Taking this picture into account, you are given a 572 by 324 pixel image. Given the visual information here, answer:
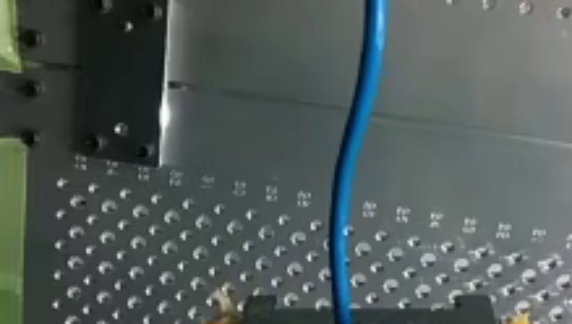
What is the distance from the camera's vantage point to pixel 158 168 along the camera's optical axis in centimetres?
48.7

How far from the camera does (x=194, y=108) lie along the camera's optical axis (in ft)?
1.562

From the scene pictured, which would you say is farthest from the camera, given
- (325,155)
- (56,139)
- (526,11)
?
(56,139)

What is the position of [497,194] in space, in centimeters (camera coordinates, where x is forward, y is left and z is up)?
(44.6, -12.2, -1.8)

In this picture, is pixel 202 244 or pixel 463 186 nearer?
pixel 463 186

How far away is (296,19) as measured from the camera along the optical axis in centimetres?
45.5

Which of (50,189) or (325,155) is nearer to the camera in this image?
(325,155)

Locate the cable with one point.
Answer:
(348, 165)

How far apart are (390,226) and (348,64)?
0.097 m

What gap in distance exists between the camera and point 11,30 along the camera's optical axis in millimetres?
490

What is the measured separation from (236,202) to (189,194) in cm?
2.9

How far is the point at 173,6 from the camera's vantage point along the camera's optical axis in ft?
1.536

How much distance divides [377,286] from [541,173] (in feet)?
0.385

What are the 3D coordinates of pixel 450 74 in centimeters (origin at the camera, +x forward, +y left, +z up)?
(44.1, -9.2, 4.9)

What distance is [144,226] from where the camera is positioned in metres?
0.495

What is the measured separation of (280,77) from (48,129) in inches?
5.81

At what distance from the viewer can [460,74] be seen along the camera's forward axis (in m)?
0.440

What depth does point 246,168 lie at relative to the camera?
18.70 inches
